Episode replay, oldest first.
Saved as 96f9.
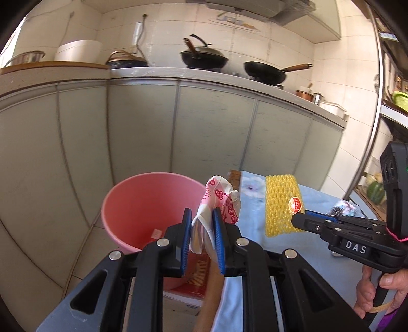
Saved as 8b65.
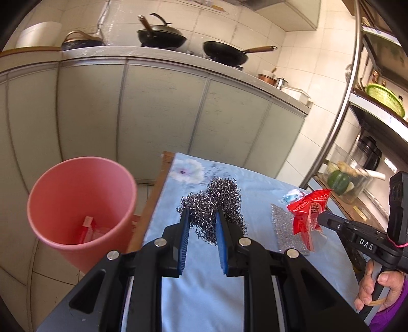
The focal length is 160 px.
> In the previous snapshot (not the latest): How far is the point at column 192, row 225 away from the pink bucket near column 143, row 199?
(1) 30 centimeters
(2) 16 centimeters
1
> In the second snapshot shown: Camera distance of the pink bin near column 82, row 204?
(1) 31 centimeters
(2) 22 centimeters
1
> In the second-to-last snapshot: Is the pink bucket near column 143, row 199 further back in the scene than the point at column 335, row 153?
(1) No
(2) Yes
1
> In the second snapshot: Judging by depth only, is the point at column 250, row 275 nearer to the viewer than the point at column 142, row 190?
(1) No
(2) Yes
2
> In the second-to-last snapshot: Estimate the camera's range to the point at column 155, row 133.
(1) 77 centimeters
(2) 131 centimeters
1
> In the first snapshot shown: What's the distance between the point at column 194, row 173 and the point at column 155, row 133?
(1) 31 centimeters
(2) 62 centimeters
1
